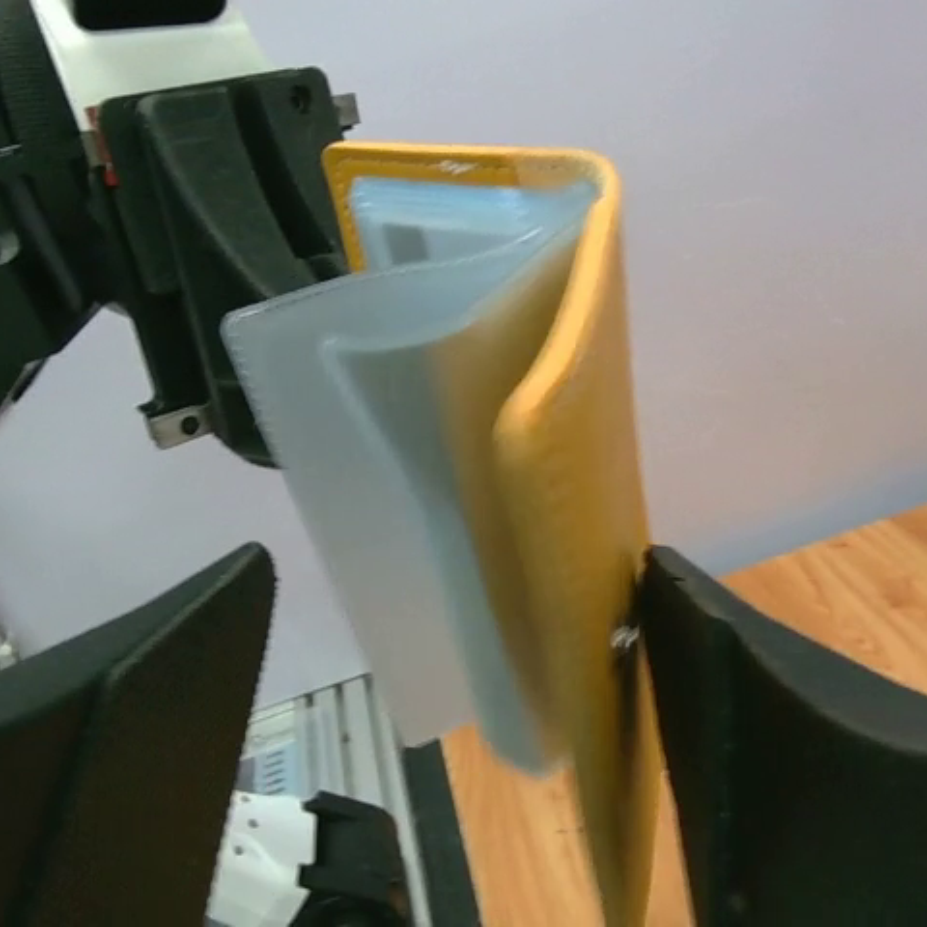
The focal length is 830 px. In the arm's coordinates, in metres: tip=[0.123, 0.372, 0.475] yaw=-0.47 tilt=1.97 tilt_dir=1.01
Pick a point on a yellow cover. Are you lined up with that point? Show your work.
Yellow cover: pixel (562, 433)
Where the gripper would land if it went straight down: below the image
Gap right in the image ≈ 0.023 m
Gap up in the image ≈ -0.037 m, ignoring height (the point only appears above the landing spot because of the viewpoint)
Image right, in the arm's axes = (cos(yaw), sin(yaw)) = (cos(-0.47), sin(-0.47)) = (0.892, -0.453)
Image up, in the arm's axes = (-sin(yaw), cos(yaw)) = (0.453, 0.892)
Move = gap right × image right + gap up × image up = 0.023 × (0.892, -0.453) + (-0.037) × (0.453, 0.892) = (0.004, -0.043) m
Goal = tip + move = (0.123, 0.372) + (0.004, -0.043) = (0.127, 0.329) m
Distance to move = √(0.004² + (-0.043)²) = 0.043 m
Lined up (within 0.02 m)? 0.043 ≥ 0.02, so no
